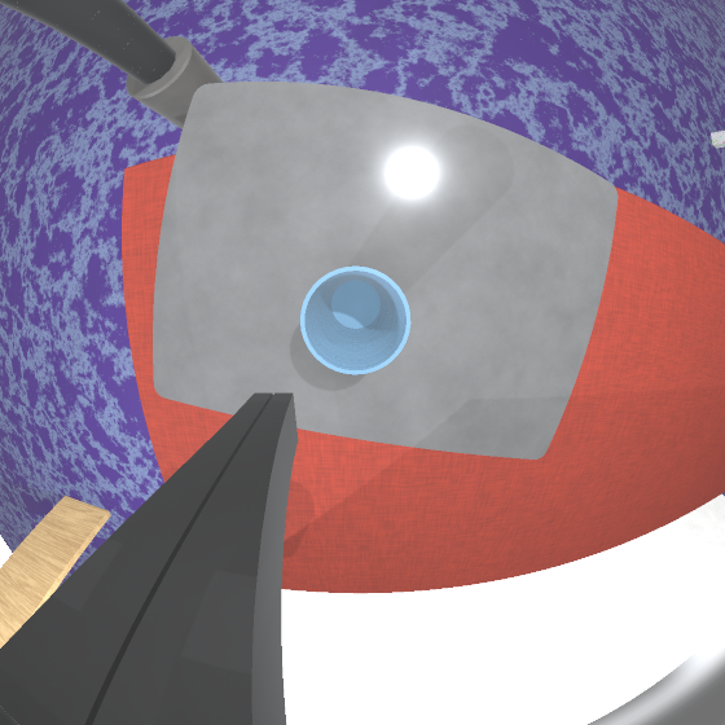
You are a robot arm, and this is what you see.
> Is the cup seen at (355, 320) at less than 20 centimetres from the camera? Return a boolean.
false
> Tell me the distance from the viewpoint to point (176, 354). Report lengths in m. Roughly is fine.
It's about 0.31 metres away.
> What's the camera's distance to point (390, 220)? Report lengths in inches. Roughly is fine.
Somewhere near 11 inches.
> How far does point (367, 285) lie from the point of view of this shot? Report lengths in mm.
Approximately 291 millimetres.
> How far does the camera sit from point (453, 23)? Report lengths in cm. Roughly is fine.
That's 66 centimetres.
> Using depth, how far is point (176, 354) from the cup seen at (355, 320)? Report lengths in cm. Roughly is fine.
Straight line: 20 centimetres.
